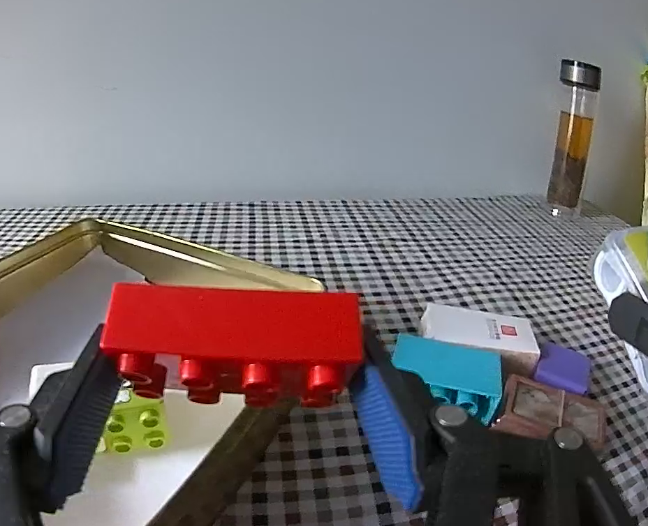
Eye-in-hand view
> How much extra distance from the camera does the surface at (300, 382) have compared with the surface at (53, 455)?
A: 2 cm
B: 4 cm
B
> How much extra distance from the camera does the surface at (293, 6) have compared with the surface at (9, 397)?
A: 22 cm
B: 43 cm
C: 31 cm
A
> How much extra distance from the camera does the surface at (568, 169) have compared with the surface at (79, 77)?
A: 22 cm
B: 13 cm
B
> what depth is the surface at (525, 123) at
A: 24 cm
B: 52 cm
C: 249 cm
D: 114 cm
B
